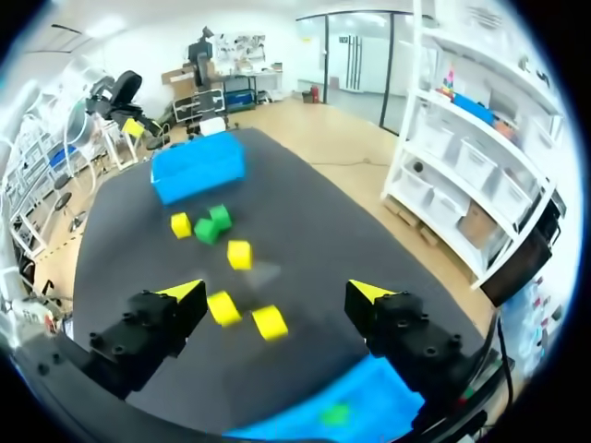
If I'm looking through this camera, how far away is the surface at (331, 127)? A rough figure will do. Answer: about 2.52m
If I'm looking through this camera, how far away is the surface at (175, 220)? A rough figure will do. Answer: about 0.33m
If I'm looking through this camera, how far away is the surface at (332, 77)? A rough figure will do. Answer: about 3.05m
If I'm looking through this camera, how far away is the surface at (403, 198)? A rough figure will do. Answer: about 1.28m
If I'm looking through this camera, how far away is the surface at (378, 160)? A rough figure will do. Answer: about 1.91m
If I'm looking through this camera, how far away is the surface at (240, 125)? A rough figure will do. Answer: about 2.66m
